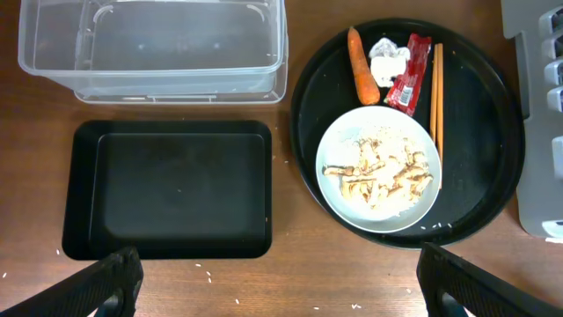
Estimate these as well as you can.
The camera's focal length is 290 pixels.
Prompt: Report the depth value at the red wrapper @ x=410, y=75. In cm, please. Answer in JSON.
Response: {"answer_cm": 45.2}

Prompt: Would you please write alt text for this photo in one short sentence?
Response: An overhead view of a table with a clear bin, an empty rectangular tray, and a round tray holding a plate and small items.

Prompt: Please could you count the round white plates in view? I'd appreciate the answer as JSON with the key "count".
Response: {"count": 1}

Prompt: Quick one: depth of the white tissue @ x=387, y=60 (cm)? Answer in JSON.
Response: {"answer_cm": 43.7}

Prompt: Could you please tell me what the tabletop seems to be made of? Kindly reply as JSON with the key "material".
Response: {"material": "wood"}

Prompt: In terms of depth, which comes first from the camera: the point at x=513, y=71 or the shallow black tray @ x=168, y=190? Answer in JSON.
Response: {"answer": "shallow black tray @ x=168, y=190"}

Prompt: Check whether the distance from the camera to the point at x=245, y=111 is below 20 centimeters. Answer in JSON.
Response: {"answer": false}

